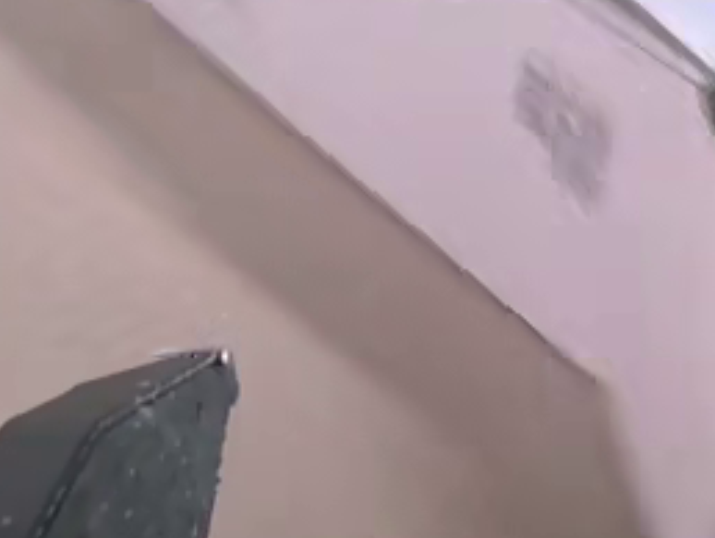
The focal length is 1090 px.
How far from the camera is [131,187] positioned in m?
0.258

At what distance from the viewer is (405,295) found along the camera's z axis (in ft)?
0.795

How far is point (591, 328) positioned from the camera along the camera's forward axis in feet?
0.717

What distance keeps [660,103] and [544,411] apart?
0.244 ft

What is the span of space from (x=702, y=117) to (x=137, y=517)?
12.3cm

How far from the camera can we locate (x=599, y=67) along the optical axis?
0.611 ft

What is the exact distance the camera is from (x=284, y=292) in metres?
0.241

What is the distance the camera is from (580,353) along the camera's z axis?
0.226 metres

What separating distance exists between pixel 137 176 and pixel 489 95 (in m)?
0.089

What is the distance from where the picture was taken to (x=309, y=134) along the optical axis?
0.269 meters

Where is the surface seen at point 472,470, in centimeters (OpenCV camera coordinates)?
(2.3, 4.0, 21.3)

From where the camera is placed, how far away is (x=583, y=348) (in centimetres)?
22.4

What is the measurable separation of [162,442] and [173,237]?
16.5 cm

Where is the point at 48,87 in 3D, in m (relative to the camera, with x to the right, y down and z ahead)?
(-0.072, -0.043, 0.277)

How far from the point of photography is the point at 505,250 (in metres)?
0.231

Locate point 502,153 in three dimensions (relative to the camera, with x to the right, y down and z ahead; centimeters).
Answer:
(2.9, -2.3, 21.7)
